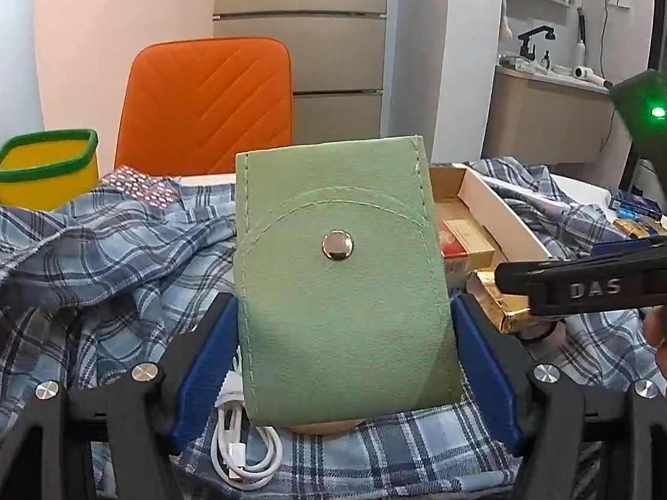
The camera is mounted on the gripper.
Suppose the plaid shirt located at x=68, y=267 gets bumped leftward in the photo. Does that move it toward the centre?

no

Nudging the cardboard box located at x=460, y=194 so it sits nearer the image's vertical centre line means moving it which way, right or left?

left

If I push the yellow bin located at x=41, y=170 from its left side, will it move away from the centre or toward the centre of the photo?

toward the centre

